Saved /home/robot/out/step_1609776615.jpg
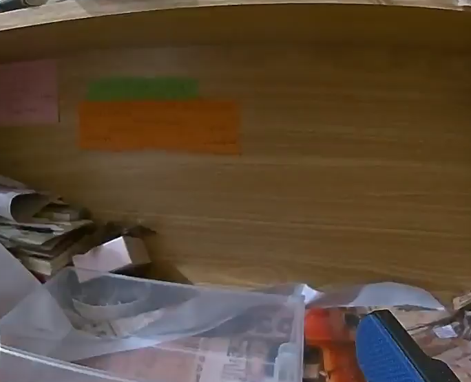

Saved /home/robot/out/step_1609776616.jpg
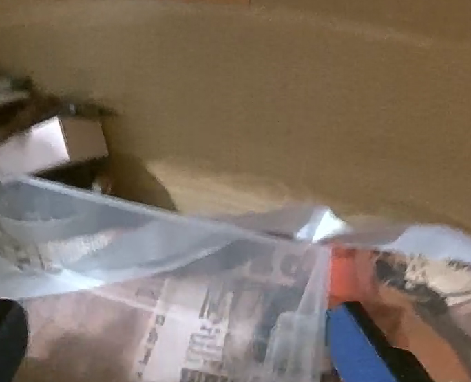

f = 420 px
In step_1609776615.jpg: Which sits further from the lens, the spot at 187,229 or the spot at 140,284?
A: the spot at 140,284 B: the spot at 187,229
B: the spot at 187,229
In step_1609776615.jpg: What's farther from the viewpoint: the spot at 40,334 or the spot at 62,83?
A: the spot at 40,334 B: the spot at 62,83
B: the spot at 62,83
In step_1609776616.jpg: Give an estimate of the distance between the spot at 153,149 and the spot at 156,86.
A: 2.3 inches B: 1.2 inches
A: 2.3 inches
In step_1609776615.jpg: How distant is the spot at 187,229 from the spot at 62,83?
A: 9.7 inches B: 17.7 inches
A: 9.7 inches
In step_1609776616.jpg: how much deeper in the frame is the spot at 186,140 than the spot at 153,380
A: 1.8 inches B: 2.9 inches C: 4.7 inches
C: 4.7 inches
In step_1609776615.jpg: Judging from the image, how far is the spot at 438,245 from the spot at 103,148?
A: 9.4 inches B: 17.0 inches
B: 17.0 inches
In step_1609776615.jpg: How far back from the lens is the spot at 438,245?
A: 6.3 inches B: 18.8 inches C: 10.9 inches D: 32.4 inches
B: 18.8 inches
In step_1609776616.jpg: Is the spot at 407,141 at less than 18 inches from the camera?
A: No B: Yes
B: Yes
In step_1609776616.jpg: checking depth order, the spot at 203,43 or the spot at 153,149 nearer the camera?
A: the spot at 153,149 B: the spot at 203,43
B: the spot at 203,43
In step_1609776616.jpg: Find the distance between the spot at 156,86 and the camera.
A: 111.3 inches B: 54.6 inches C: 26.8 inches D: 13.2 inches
D: 13.2 inches
